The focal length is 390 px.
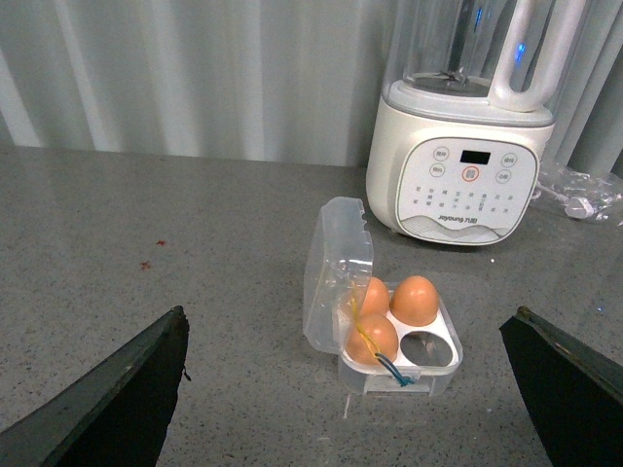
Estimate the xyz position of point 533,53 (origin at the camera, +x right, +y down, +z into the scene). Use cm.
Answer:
(25.3, -21.1, 43.6)

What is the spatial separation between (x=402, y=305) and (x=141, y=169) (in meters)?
0.554

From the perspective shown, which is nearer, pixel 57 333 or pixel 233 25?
pixel 57 333

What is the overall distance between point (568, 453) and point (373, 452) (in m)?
0.227

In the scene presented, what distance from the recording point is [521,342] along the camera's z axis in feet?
0.305

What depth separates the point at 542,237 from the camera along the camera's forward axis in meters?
0.570

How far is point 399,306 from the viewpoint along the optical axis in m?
0.349

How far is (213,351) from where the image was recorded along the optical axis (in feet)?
1.143

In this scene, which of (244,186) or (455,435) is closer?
(455,435)

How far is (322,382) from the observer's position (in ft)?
1.074

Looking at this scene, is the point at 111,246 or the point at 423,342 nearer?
the point at 423,342

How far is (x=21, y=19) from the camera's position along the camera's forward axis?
0.634 metres

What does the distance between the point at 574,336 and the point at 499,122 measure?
242 millimetres

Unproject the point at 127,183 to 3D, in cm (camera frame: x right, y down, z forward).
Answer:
(-30.5, -9.3, 64.2)

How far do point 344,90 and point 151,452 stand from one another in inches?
26.08

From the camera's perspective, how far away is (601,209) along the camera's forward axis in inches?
23.86

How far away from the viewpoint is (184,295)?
16.23 inches

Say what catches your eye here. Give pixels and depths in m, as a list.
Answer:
- box (428,374): 0.302 m
